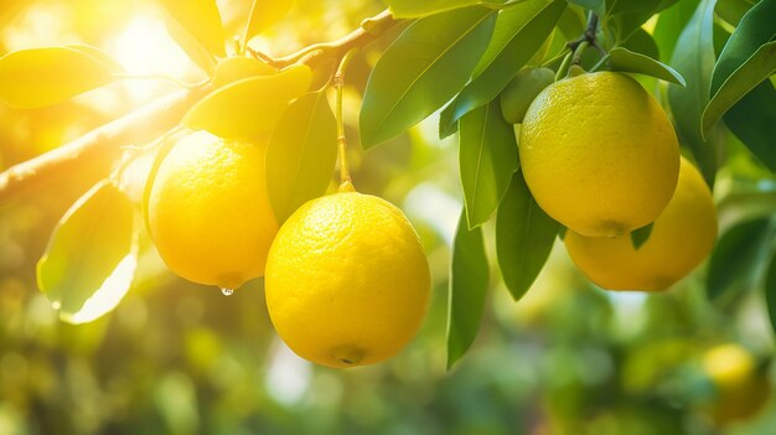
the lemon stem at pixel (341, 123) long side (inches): 2
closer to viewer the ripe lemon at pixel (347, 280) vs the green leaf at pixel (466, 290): ripe lemon
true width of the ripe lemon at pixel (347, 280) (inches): 3
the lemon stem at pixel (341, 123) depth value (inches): 23
